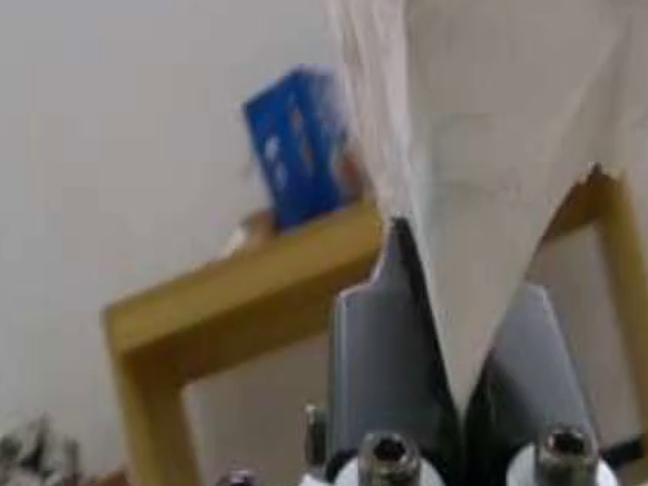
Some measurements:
Operator: Depth reading at the spot at pixel (172, 306), in m? Format: JSON
Robot: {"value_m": 2.07}
Operator: Along the optical axis, what's the offset from the spot at pixel (352, 236) to the spot at pixel (309, 354), in m? Format: JSON
Robot: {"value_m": 0.45}
Operator: Tell me how far into the scene the spot at pixel (178, 358) sits, measured from the camera. I need it in m. Format: JSON
Robot: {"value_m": 2.32}
Operator: How far is the spot at pixel (60, 332) away from the spot at pixel (222, 45), in m? Format: JSON
Robot: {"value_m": 0.89}
Operator: Could you estimate how far the spot at pixel (60, 332) is from the camera, in m? Format: JSON
Robot: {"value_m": 2.51}
Operator: Measure how far the spot at pixel (178, 358) and the spot at pixel (309, 354) are from each other. I need it in m. Format: JSON
Robot: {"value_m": 0.41}
